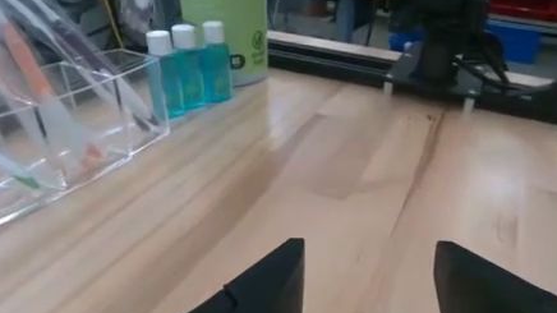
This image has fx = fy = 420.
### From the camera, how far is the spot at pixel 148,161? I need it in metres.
The camera's distance to the spot at pixel 148,161 comes out to 0.403 meters.

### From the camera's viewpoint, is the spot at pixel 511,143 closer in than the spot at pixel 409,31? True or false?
true

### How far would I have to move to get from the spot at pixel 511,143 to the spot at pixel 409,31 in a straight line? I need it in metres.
The spot at pixel 511,143 and the spot at pixel 409,31 are 1.777 meters apart.

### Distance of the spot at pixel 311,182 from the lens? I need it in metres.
The picture puts the spot at pixel 311,182 at a depth of 0.372 meters.

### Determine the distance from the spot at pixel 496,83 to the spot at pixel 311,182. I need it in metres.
As the crow flies, the spot at pixel 496,83 to the spot at pixel 311,182 is 0.310 meters.

